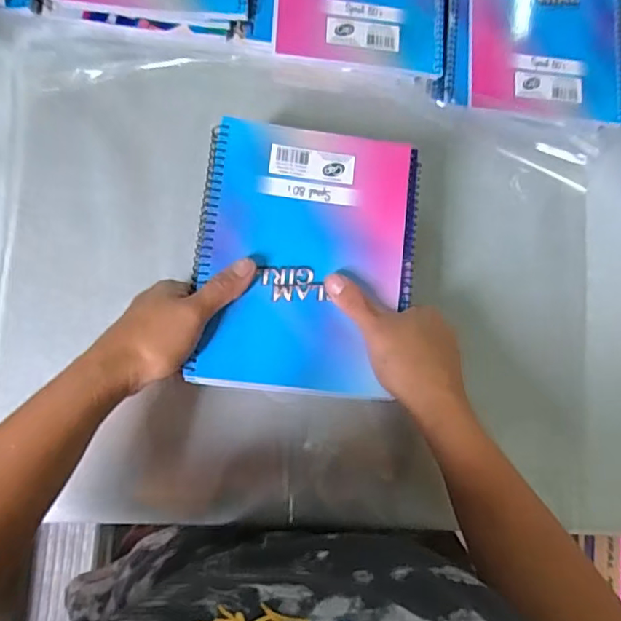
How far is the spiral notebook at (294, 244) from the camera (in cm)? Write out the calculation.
Edges: (320, 131), (286, 390)
Physical size ≈ 19.2 cm
Size in pixels = √((320 - 286)² + (390 - 131)²) = 261 px
Focal length ≈ 540 px
Depth = focal length × physical size / size in pixels = 540 × 19.2 / 261 = 39.7 cm
